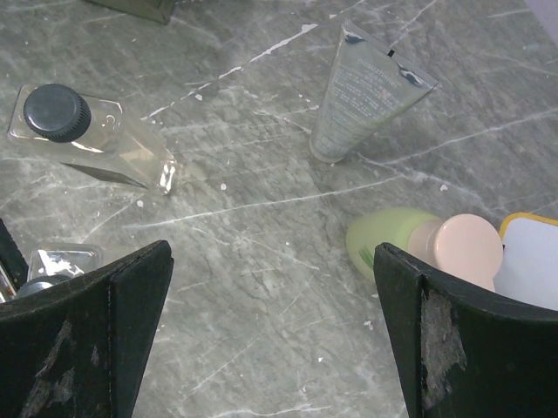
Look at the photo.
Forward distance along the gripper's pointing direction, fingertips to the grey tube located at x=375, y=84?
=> 14.7 cm along the approach axis.
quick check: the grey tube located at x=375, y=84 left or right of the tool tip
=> Right, I think.
